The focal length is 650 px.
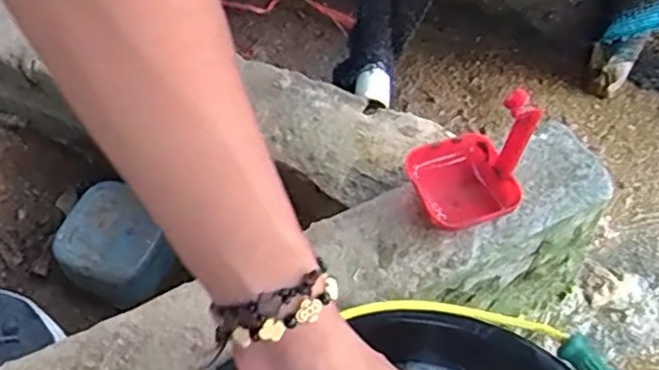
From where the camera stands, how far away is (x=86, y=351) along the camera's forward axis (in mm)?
392

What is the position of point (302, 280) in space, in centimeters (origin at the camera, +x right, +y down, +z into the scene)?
(-1.2, 4.3, 28.8)

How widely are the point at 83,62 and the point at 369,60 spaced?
16.33 inches

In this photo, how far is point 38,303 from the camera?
661mm

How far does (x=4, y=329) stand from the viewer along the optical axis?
0.617 meters

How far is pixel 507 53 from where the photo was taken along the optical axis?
33.02 inches

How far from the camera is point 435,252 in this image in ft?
1.375

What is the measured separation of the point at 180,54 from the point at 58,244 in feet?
1.535

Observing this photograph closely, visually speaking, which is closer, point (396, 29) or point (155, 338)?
point (155, 338)

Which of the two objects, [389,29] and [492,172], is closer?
[492,172]

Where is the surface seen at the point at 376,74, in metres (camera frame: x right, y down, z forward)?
(0.044, -0.103, 0.607)

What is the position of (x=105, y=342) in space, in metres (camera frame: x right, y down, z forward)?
(-0.137, 0.096, 0.396)

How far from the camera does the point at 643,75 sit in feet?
2.597

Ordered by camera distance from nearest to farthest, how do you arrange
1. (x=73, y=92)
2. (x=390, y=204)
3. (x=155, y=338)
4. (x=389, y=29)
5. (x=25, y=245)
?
(x=73, y=92) → (x=155, y=338) → (x=390, y=204) → (x=389, y=29) → (x=25, y=245)

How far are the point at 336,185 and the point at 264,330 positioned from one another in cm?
25.9

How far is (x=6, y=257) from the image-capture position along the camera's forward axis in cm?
70.3

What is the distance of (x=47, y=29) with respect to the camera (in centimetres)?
23.7

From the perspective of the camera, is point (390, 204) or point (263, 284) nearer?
point (263, 284)

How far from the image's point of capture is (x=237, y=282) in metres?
0.286

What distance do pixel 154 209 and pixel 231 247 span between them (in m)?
0.038

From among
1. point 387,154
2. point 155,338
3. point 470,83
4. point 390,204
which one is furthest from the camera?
point 470,83

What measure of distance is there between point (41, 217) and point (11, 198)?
0.051 m

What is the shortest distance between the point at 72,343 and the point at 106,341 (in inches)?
0.81
